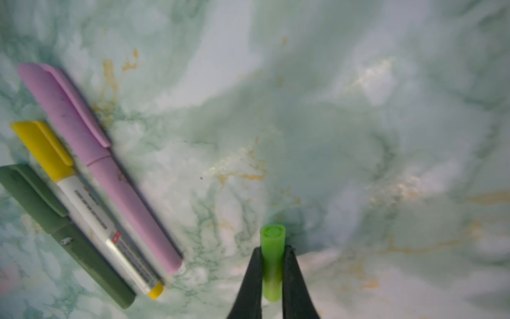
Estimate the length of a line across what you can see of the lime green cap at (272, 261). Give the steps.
Real span ≈ 4.1 cm
Endpoints: (272, 224), (272, 301)
Span in pixels = 301 - 224 = 77 px
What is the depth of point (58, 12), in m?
0.090
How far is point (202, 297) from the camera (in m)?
0.130
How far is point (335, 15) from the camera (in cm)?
6.3
